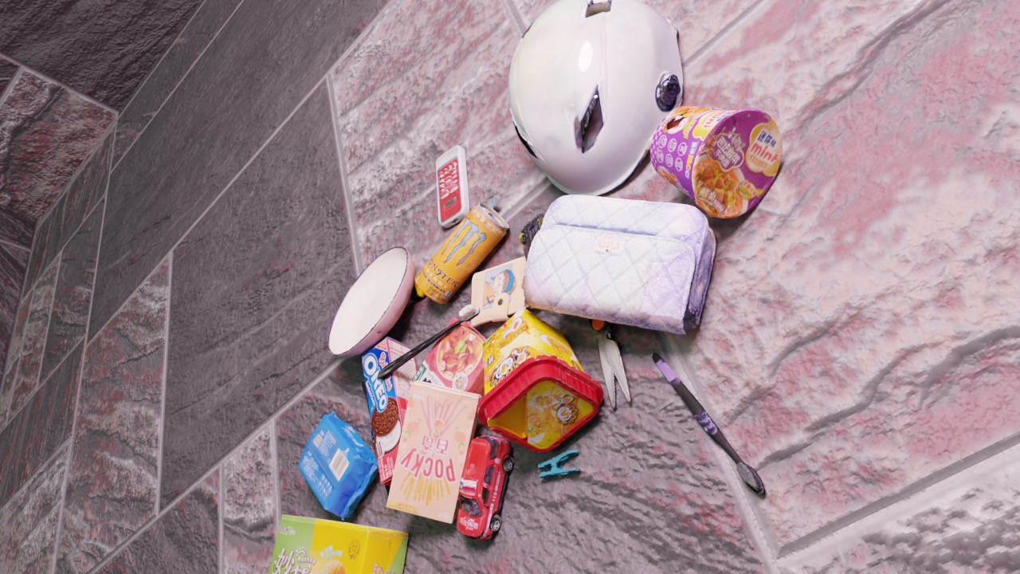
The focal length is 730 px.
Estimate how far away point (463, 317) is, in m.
0.95
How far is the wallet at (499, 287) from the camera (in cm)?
95.9
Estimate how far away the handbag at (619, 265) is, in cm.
78.9
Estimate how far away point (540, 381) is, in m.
0.77
